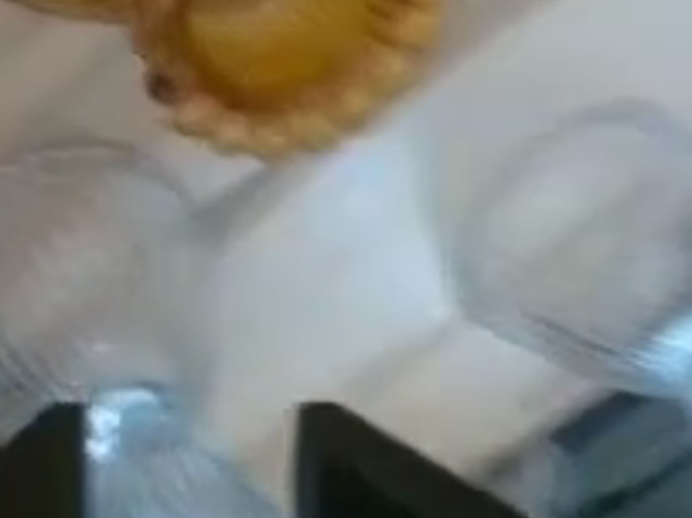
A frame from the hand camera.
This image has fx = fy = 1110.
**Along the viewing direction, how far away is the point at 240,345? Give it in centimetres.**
It's 31.5 centimetres away.

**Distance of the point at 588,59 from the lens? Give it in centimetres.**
31.2 centimetres, roughly.

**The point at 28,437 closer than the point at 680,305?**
Yes

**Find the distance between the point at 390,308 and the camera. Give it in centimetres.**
Depth: 33.4 centimetres.

